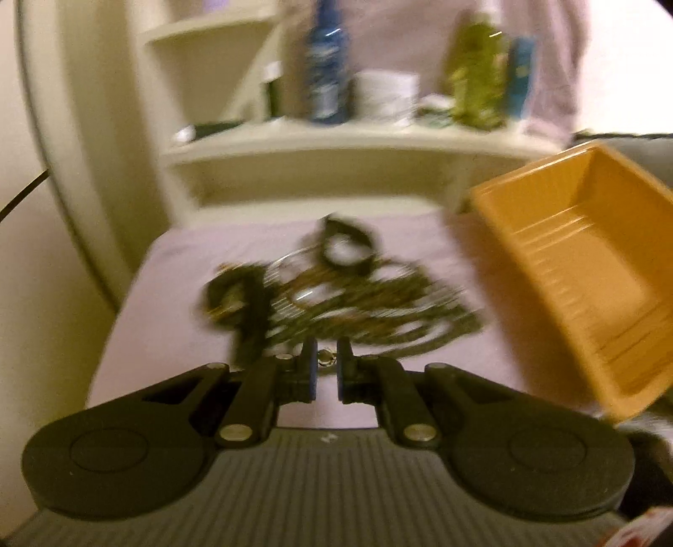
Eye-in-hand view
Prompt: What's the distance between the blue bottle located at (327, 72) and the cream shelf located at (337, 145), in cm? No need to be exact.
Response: roughly 8 centimetres

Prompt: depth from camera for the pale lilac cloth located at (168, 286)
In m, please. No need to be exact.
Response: roughly 0.26 metres

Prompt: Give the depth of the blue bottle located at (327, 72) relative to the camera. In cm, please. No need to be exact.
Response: roughly 26 centimetres

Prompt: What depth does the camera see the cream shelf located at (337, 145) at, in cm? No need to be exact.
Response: roughly 29 centimetres

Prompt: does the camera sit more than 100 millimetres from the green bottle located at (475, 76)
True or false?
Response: true

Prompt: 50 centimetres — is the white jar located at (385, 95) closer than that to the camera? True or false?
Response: true

